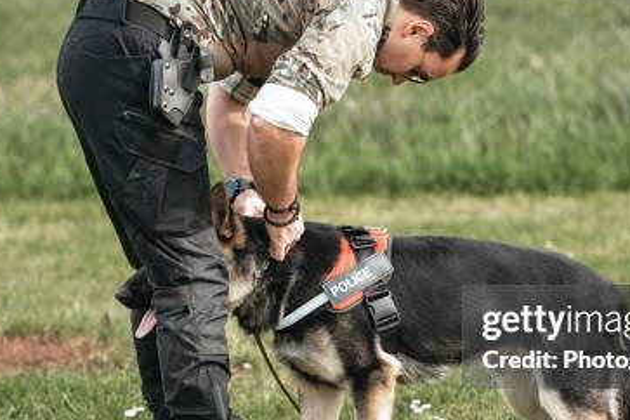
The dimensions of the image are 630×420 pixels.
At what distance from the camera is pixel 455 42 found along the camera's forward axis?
12.9 ft

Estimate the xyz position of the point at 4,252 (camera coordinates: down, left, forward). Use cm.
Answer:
(26, 186, 819)

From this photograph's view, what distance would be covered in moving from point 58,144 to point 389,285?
5755 mm

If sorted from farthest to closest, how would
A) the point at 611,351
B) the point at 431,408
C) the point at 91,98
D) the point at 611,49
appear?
the point at 611,49 → the point at 431,408 → the point at 611,351 → the point at 91,98

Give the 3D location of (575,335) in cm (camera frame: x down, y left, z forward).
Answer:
(42, -87, 449)

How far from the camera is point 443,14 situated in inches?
153

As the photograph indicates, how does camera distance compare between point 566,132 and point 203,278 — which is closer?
point 203,278

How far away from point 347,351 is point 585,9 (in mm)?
9668

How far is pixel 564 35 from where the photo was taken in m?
12.2

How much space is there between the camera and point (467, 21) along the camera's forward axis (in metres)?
3.93

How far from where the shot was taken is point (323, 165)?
951 cm

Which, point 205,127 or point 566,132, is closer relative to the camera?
point 205,127

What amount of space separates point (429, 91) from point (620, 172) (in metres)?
1.63

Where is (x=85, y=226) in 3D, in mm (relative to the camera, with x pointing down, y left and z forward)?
(106, 1474, 8773)

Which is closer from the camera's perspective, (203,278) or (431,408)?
(203,278)

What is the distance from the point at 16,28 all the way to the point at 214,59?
35.4ft

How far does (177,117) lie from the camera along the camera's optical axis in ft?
12.4

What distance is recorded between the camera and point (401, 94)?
398 inches

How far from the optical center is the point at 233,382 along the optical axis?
19.2 feet

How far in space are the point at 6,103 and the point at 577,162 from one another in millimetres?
4506

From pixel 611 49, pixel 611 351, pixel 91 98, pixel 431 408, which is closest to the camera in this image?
pixel 91 98

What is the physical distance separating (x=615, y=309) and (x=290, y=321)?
44.9 inches

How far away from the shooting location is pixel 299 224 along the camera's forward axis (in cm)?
407
